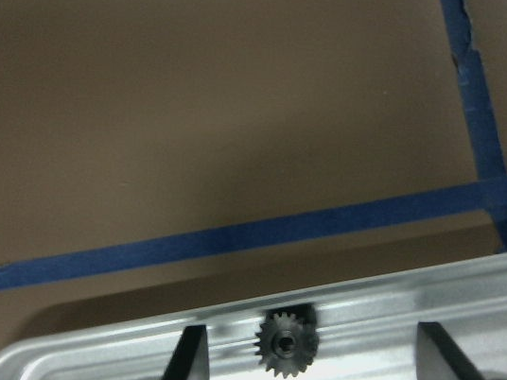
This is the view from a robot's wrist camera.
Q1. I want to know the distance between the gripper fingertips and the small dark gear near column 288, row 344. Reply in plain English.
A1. The Euclidean distance from the gripper fingertips to the small dark gear near column 288, row 344 is 1.3 centimetres.

